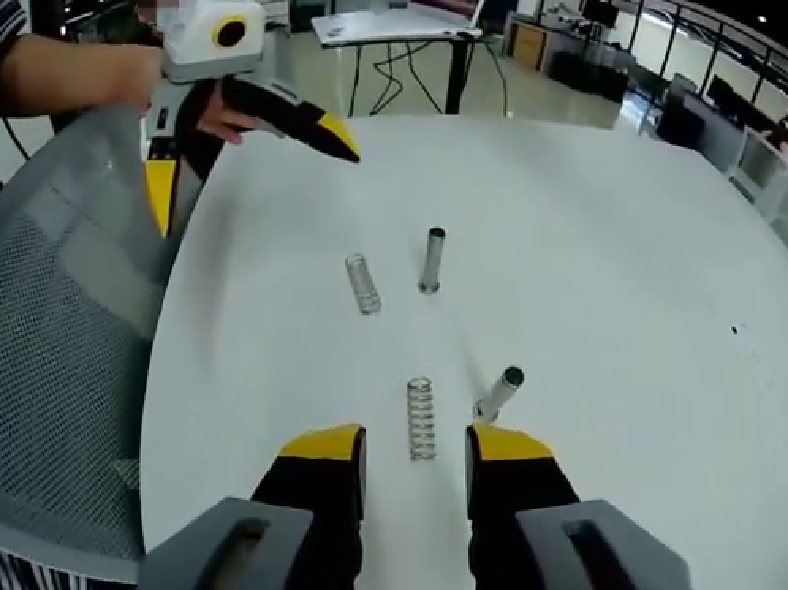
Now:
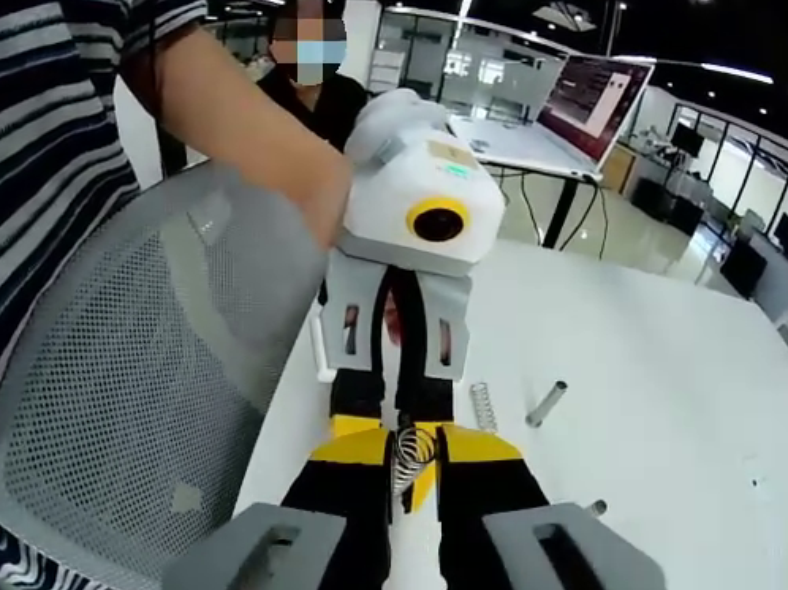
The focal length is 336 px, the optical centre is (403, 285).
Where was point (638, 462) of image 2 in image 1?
[576, 313]
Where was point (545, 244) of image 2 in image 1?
[445, 113]
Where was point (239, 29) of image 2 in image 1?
[117, 14]
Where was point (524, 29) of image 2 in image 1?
out of view
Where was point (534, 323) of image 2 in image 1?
[423, 186]
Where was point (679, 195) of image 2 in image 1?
[600, 65]
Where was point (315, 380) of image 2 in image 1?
[195, 301]
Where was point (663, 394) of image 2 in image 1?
[595, 236]
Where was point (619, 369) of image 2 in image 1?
[534, 215]
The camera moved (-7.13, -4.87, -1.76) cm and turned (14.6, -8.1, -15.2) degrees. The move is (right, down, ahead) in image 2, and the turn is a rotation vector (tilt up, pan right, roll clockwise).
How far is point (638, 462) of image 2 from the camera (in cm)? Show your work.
In image 1: (576, 313)
Lens distortion: too large to triangulate
Estimated depth ≈ 24.0 cm
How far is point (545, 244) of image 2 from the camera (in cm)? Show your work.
In image 1: (445, 113)
Lens distortion: too large to triangulate
Estimated depth ≈ 82.8 cm
